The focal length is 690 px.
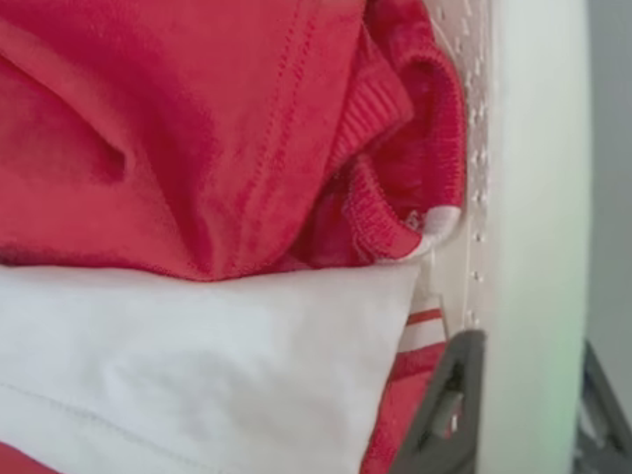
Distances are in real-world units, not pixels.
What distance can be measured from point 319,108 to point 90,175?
6.4 centimetres

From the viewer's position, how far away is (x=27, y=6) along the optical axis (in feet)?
0.75

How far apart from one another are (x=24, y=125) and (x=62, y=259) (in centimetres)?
3.7

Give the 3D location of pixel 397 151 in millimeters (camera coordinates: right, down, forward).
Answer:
(27, -28, 230)

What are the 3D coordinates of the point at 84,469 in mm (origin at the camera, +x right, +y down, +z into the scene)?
(-62, 64, 204)

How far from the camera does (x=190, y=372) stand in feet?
0.67

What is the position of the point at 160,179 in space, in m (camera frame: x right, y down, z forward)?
(-0.040, -0.015, 0.204)

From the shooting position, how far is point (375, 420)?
0.21 metres

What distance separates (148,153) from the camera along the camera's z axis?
0.672 feet

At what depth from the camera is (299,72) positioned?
21.2 centimetres

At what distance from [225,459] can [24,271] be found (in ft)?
0.24

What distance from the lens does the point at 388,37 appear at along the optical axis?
8.84 inches

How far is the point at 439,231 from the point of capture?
0.22 meters

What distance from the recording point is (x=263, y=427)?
205mm

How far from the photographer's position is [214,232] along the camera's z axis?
211mm

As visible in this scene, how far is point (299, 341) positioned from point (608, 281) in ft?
0.39

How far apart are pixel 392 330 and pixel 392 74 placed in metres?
0.08

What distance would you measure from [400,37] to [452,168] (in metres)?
0.04
